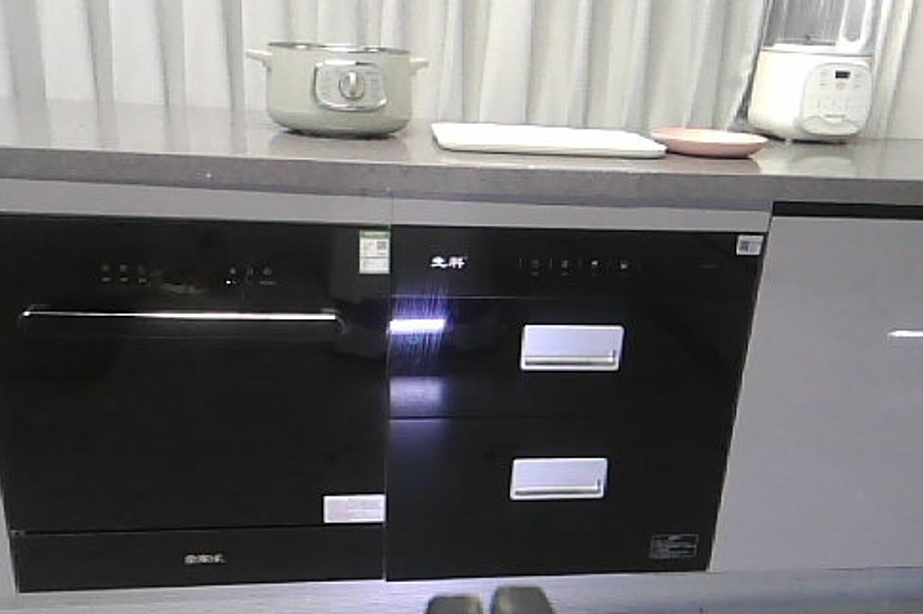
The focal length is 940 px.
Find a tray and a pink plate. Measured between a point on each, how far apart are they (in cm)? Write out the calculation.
Tray: pixel (550, 141), depth ≈ 163.0 cm
Pink plate: pixel (708, 141), depth ≈ 155.7 cm
Offset in the image plane ≈ 25.6 cm
Depth offset = 163.0 - 155.7 = 7.3 cm
Distance = √(offset in the image plane² + depth offset²) = √(25.6² + 7.3²) = 26.6 cm
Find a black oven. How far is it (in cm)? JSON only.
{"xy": [179, 400], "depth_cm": 143.6}
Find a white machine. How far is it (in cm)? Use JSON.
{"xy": [809, 86], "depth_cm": 180.9}
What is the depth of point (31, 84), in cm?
179.9
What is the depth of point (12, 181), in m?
1.28
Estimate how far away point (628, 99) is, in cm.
197.3
